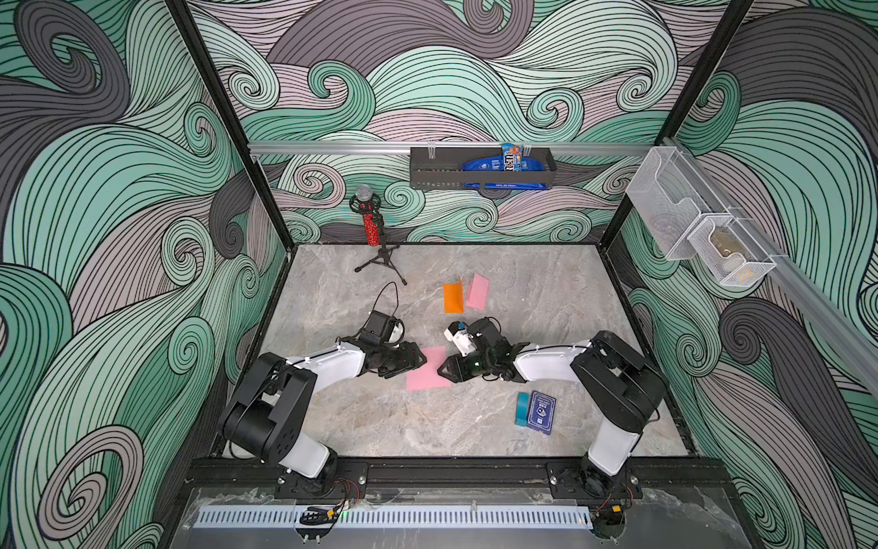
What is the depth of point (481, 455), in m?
0.79
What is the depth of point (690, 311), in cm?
87.5
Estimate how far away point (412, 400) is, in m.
0.87
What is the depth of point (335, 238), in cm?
127.6
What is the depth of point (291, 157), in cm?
101.8
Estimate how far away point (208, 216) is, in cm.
83.4
